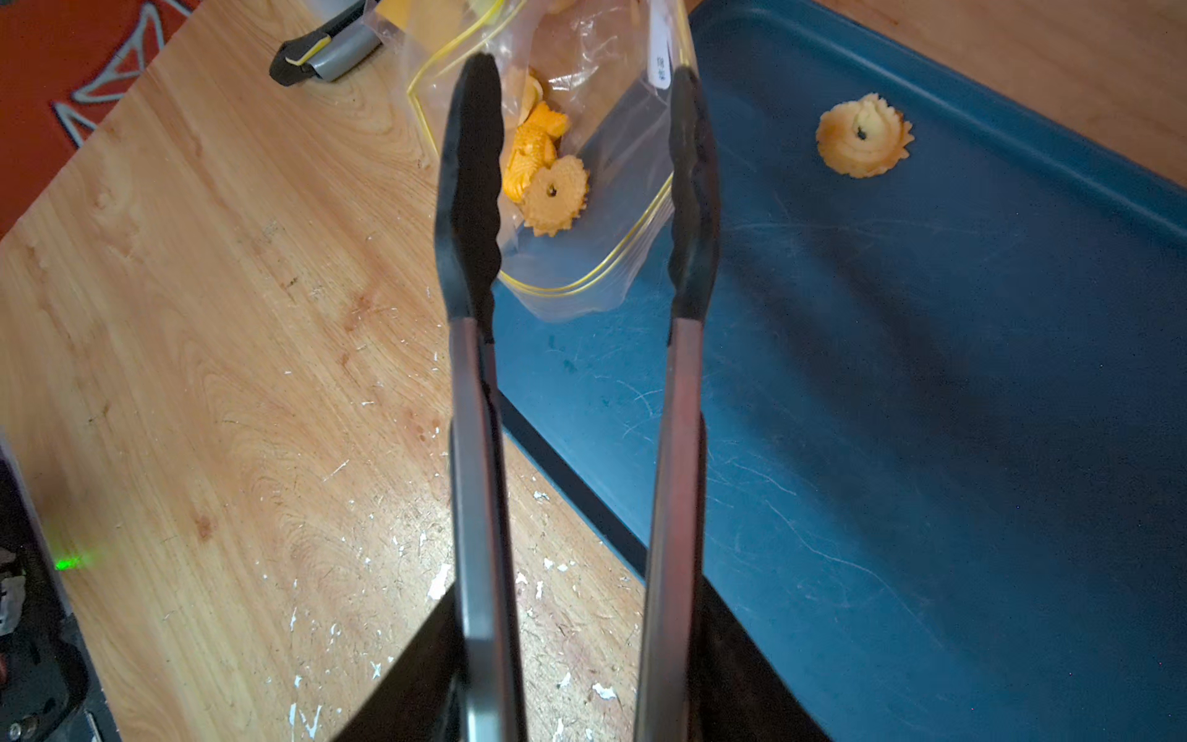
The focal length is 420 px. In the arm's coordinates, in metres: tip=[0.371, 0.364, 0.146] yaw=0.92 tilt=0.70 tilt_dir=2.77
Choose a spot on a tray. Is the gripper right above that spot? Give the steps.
Tray: at (899, 417)
Spot straight below the gripper: (635, 520)
Error right in the picture ≈ 0.123 m
Error up in the picture ≈ 0.047 m
Picture right, in the arm's axes = (cos(yaw), sin(yaw)) = (cos(0.92), sin(0.92)) = (0.606, 0.796)
Picture up, in the arm's axes = (-sin(yaw), cos(yaw)) = (-0.796, 0.606)
Move = error right · picture right + error up · picture up = 0.123 · (0.606, 0.796) + 0.047 · (-0.796, 0.606) = (0.037, 0.126) m
New position = tip + move = (0.371, 0.364) + (0.037, 0.126) = (0.408, 0.490) m
Distance to move = √(0.037² + 0.126²) = 0.131 m
Lined up (within 0.02 m)? 0.131 ≥ 0.02, so no
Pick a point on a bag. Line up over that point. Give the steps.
Bag: at (597, 193)
Spot straight below the gripper: (635, 520)
Error right in the picture ≈ -0.018 m
Error up in the picture ≈ 0.169 m
Picture right, in the arm's axes = (cos(yaw), sin(yaw)) = (cos(0.92), sin(0.92)) = (0.606, 0.796)
Picture up, in the arm's axes = (-sin(yaw), cos(yaw)) = (-0.796, 0.606)
Move = error right · picture right + error up · picture up = -0.018 · (0.606, 0.796) + 0.169 · (-0.796, 0.606) = (-0.145, 0.088) m
New position = tip + move = (0.371, 0.364) + (-0.145, 0.088) = (0.226, 0.452) m
Distance to move = √((-0.145)² + 0.088²) = 0.170 m
Lined up already (within 0.02 m)? 0.170 ≥ 0.02, so no
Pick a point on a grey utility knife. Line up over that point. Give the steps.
Grey utility knife: at (327, 55)
Spot straight below the gripper: (635, 520)
Error right in the picture ≈ -0.208 m
Error up in the picture ≈ 0.284 m
Picture right, in the arm's axes = (cos(yaw), sin(yaw)) = (cos(0.92), sin(0.92)) = (0.606, 0.796)
Picture up, in the arm's axes = (-sin(yaw), cos(yaw)) = (-0.796, 0.606)
Move = error right · picture right + error up · picture up = -0.208 · (0.606, 0.796) + 0.284 · (-0.796, 0.606) = (-0.352, 0.007) m
New position = tip + move = (0.371, 0.364) + (-0.352, 0.007) = (0.019, 0.371) m
Distance to move = √((-0.352)² + 0.007²) = 0.352 m
Lined up already (within 0.02 m)? 0.352 ≥ 0.02, so no
